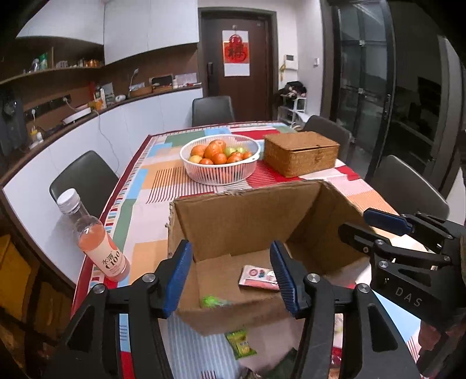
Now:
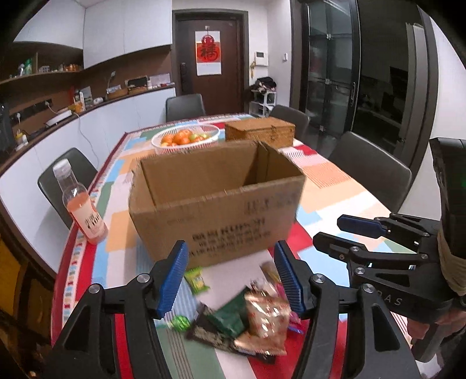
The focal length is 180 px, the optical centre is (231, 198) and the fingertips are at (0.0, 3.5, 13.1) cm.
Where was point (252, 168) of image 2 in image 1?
[310, 209]
